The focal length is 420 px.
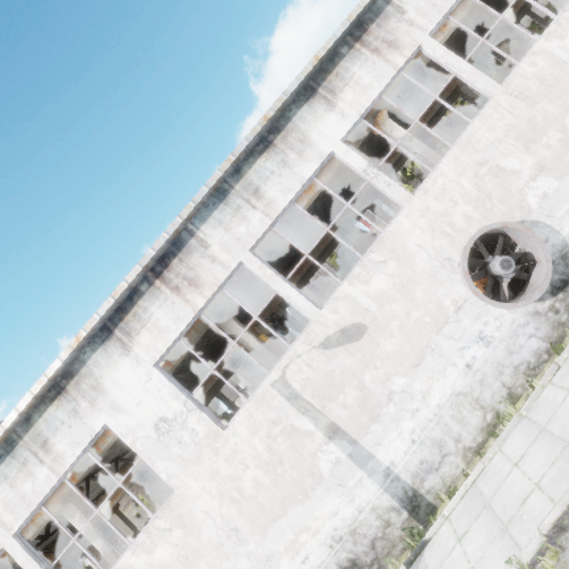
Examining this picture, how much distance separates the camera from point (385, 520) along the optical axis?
36.7 ft

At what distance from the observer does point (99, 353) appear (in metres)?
12.5

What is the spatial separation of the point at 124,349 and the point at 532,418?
10.6m

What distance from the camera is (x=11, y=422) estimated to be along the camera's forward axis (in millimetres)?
12279

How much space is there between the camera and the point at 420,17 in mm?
11435

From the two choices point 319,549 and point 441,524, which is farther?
point 319,549

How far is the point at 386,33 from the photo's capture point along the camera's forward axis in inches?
455

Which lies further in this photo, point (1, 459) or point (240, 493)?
point (1, 459)

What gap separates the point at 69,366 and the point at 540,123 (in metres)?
14.8

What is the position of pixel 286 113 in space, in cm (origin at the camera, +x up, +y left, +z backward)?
(502, -7, -1193)

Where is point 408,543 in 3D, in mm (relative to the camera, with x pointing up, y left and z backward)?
(-6232, -3073, -10732)

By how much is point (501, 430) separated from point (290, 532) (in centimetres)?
597

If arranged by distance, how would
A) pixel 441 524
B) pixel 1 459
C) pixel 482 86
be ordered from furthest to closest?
pixel 1 459
pixel 482 86
pixel 441 524

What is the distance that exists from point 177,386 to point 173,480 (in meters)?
2.37

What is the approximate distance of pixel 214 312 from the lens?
48.0ft

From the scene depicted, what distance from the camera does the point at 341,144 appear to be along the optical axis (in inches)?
459

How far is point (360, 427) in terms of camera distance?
446 inches

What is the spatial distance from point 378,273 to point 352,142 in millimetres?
5693

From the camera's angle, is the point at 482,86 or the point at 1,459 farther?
the point at 1,459

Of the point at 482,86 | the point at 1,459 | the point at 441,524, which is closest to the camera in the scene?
the point at 441,524

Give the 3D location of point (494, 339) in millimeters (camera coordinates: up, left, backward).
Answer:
(-1412, -5556, -10888)

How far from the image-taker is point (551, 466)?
26.6 feet

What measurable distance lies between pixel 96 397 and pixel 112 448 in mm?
15259
